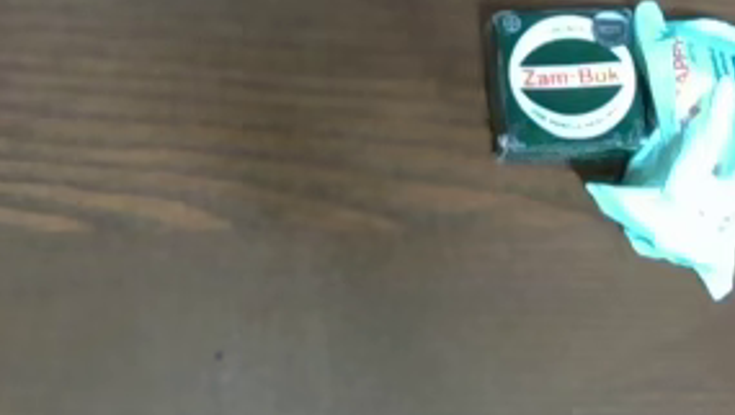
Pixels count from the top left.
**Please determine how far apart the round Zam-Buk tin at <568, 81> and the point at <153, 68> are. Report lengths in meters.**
0.183 meters

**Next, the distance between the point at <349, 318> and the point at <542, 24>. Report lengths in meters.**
0.153 meters

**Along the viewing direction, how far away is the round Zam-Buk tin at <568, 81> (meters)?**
0.361 meters

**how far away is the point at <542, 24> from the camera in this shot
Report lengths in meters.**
0.367 meters

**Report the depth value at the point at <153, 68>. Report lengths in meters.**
0.381 meters

